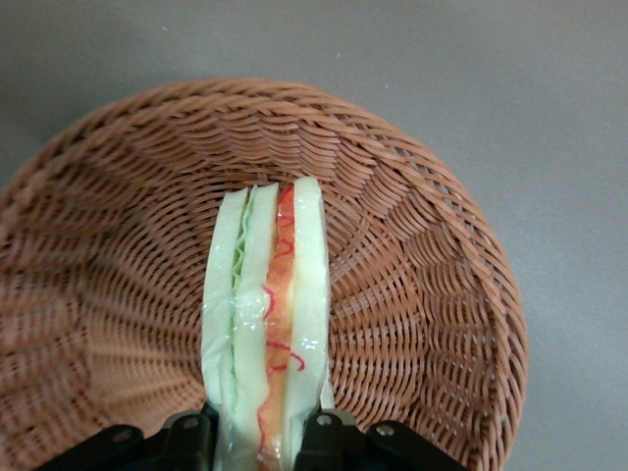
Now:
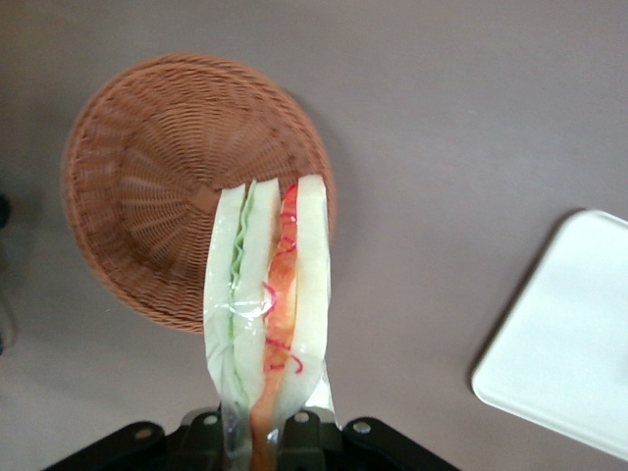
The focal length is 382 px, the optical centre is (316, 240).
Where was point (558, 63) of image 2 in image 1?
out of view
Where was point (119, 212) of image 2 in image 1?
[76, 313]
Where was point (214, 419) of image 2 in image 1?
on the gripper
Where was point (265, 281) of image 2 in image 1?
moved
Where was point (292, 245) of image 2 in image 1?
moved
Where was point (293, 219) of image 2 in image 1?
moved
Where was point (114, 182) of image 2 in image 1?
[87, 258]
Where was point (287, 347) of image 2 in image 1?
moved
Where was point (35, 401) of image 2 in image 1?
out of view
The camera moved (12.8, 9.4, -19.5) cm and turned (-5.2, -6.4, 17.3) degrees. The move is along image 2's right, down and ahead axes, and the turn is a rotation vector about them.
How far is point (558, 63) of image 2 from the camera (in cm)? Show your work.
In image 1: out of view, so can't triangulate
Depth ≈ 38.7 cm
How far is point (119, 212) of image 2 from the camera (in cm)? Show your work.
In image 1: (76, 313)
Lens distortion: small
Without the rotation = (76, 313) rotated by (5.2, 6.4, -17.3) degrees = (160, 332)
Disparity in y = 332 - 212 = 120 px
Pixels from centre = 332 - 240 = 92 px
Depth = (focal length · move down - pixels from centre · move ahead) / disparity = (382 · 9.4 - 92 · (-19.5)) / 120 = (3590.8 - (-1794)) / 120 = 5384.8 / 120 = 44.9 cm
